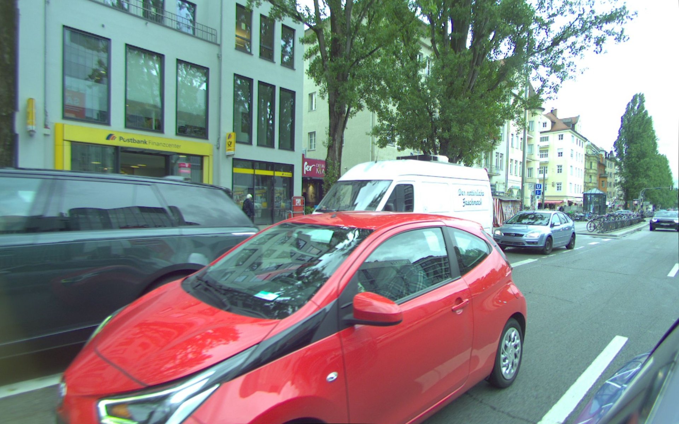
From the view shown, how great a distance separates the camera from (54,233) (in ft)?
9.75

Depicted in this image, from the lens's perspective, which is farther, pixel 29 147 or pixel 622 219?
pixel 622 219

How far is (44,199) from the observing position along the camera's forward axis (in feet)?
10.0

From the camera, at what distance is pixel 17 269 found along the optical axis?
2.76m

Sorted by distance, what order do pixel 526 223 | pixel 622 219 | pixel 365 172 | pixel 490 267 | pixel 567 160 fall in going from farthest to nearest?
pixel 567 160 > pixel 622 219 > pixel 526 223 > pixel 490 267 > pixel 365 172

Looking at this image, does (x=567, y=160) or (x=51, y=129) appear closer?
(x=51, y=129)

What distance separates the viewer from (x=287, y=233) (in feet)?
9.90

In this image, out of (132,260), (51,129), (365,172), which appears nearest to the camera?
(132,260)

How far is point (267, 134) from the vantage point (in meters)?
24.0

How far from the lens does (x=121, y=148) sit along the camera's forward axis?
15.0 meters

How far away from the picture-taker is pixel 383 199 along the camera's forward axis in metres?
6.39

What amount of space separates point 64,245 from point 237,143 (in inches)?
643

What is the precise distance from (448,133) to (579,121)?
81582 millimetres

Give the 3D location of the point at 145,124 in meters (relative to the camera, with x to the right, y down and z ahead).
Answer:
(-10.33, -4.41, 19.17)

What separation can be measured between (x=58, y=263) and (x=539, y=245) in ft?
41.1

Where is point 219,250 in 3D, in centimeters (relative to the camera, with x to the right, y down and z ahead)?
(-126, 45, 382)

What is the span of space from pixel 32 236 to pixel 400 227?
522cm

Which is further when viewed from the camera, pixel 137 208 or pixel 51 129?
pixel 51 129

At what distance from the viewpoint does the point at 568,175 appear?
7462 cm

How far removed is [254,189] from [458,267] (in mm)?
13307

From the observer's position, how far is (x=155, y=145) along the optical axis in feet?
52.3

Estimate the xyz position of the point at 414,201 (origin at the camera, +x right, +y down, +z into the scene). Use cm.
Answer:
(156, -12, 687)

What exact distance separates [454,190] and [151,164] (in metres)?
16.2
